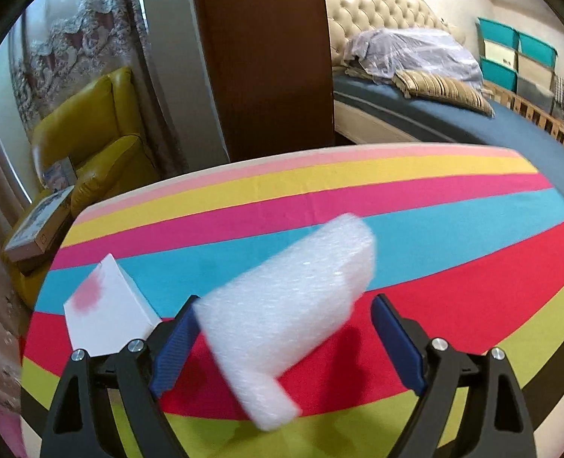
* **z offset pixel (208, 100) from pixel (367, 353) (millimetres):** 977
* **pixel (395, 244)/pixel (154, 150) farther from lens:** pixel (154, 150)
* **pixel (135, 308) distance from lens (millimetres):** 103
* **pixel (118, 288) depth estimate (millimetres):** 114
* **depth reading for pixel (396, 140) (millimetres):** 1052
